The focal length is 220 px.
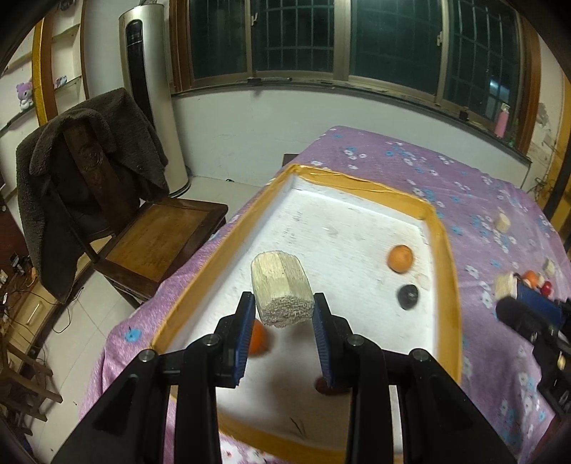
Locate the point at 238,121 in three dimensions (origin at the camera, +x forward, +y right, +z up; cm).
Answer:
(138.8, -31.6, 85.3)

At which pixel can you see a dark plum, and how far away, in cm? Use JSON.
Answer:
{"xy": [408, 296], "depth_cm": 18.3}

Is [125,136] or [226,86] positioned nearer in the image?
[125,136]

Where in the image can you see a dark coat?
(71, 178)

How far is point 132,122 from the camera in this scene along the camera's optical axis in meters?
0.57

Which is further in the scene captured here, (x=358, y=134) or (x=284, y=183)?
(x=358, y=134)

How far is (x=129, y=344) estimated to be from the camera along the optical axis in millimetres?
145

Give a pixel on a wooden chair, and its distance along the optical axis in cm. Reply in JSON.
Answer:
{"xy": [156, 232], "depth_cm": 67.9}

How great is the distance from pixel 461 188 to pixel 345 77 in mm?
1084

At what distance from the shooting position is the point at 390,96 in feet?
3.00

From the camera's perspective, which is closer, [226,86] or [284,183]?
[284,183]

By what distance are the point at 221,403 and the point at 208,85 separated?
185.6cm

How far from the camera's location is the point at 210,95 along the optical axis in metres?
1.31

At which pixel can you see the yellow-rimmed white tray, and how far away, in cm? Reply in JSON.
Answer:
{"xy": [357, 186], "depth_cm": 29.3}

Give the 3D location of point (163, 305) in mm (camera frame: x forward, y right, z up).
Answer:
(180, -113, -61)

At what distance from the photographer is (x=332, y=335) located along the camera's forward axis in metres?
0.08

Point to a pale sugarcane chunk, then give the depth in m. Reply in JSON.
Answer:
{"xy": [280, 287], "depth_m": 0.097}

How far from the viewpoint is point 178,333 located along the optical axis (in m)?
0.15

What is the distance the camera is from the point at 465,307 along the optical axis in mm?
183

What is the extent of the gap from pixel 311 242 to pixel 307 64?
1.49 metres

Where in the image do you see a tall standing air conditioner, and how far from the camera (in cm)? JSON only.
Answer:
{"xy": [150, 106], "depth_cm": 110.8}

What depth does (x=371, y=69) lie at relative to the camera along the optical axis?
948 mm

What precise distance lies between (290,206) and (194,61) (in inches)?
73.58
